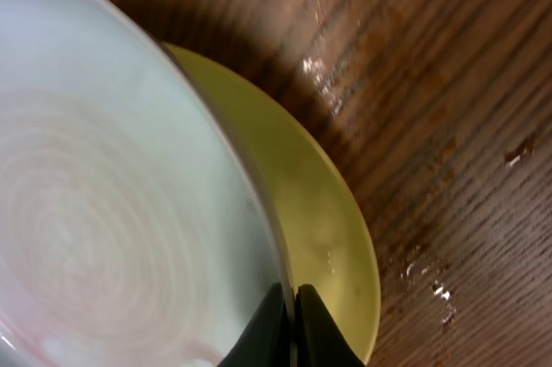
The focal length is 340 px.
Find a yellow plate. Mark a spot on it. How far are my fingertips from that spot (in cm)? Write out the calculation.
Where the fingertips would meet: pixel (290, 302), depth ≈ 9.5 cm
Yellow plate: pixel (327, 236), depth ≈ 12.4 cm
Forward = object depth - fingertip depth = 12.4 - 9.5 = 2.9 cm
Right of the fingertips ≈ 1.4 cm
Down from the fingertips ≈ -1.4 cm
Total distance = √(forward² + right² + down²) = √(2.9² + 1.4² + (-1.4)²) = 3.5 cm
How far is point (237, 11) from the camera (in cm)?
11.0
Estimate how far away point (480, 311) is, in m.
0.13
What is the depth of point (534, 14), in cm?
9.4
